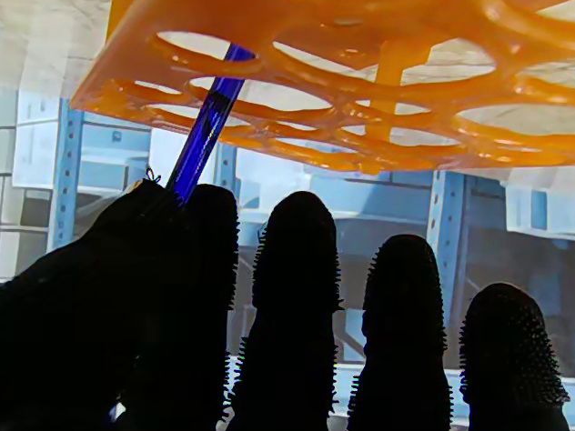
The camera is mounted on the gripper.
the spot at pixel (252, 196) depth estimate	0.488 m.
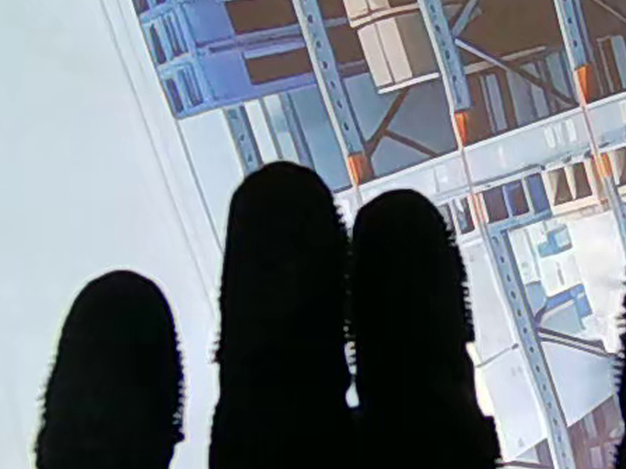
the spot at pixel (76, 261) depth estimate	0.424 m.
